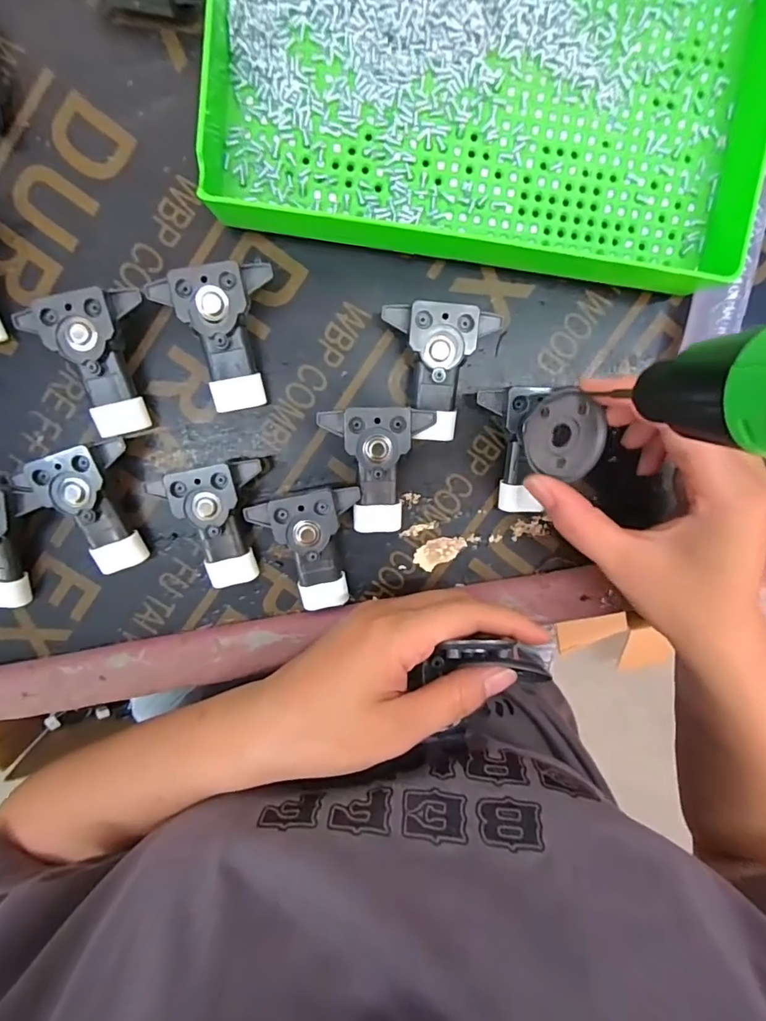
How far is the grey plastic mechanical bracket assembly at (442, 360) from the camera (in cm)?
24.9
